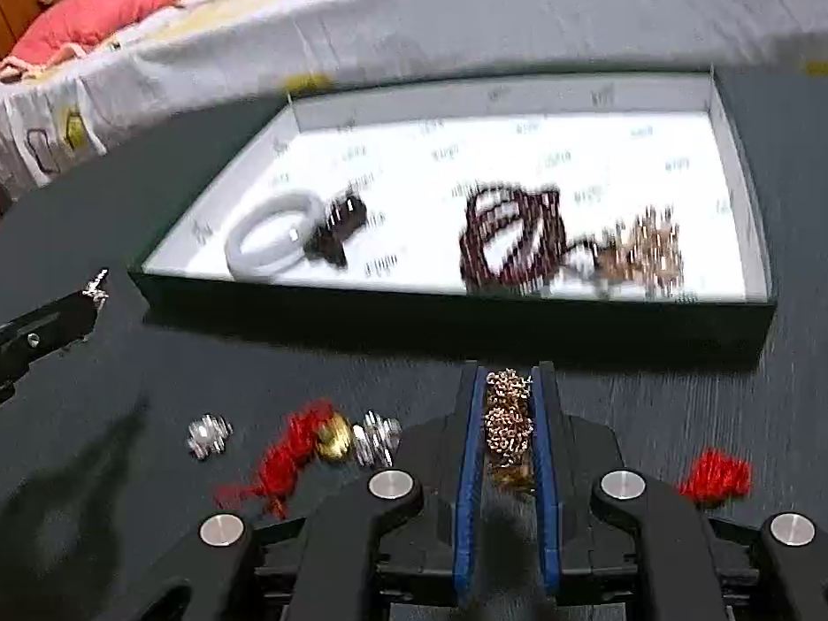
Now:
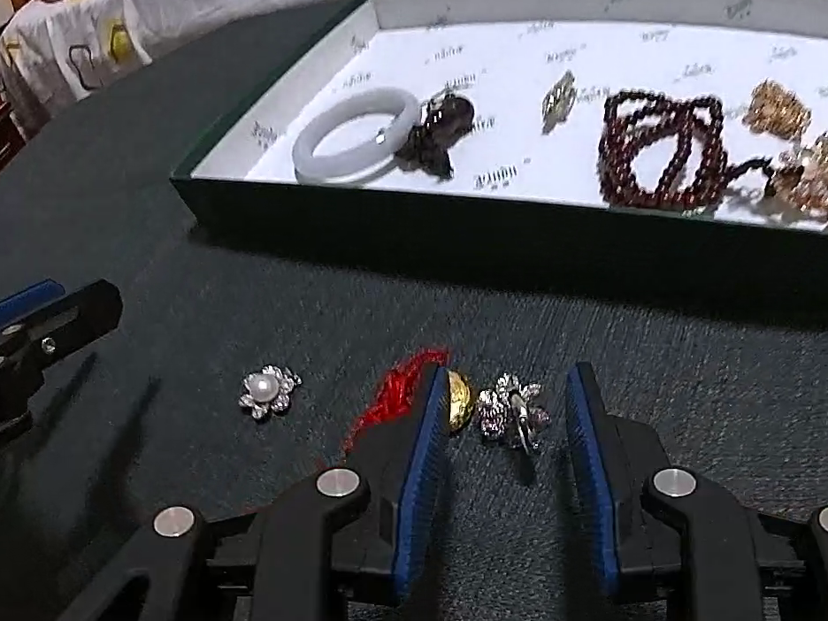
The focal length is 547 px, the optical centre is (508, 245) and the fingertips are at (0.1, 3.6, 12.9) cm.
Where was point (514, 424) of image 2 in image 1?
[380, 453]
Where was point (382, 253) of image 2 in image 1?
[293, 329]
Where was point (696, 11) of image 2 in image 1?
[565, 102]
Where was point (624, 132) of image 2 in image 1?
[482, 222]
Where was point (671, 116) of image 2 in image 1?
[525, 204]
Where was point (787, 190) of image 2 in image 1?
[610, 262]
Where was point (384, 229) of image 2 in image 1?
[293, 311]
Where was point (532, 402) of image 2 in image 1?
[391, 435]
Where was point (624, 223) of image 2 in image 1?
[474, 300]
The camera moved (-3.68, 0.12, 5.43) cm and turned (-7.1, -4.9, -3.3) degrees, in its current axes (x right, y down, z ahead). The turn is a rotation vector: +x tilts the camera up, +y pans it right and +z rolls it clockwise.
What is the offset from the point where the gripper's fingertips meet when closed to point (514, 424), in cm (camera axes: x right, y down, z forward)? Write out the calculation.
Match in image 1: (380, 453)
Lens distortion: too large to triangulate
Depth by eye ≈ 14.7 cm
Right of the camera ≈ 0.2 cm
Down from the camera ≈ 5.0 cm
Offset = (right, down, depth) − fingertips = (0.2, 5.0, 14.7) − (0.1, 3.6, 12.9) = (0.1, 1.4, 1.8) cm
Between the fingers? maybe
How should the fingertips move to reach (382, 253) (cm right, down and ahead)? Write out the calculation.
Match in image 1: (293, 329)
Lens distortion: too large to triangulate
Depth by eye ≈ 20.8 cm
Right of the camera = (x − centre x) × depth / focal length = (382 − 508) × 20.8 / 547 = -4.8 cm
Down from the camera = (y − centre y) × depth / focal length = (253 − 245) × 20.8 / 547 = 0.3 cm
Offset = (right, down, depth) − fingertips = (-4.8, 0.3, 20.8) − (0.1, 3.6, 12.9) = (-4.9, -3.3, 7.9) cm
Between the fingers? no
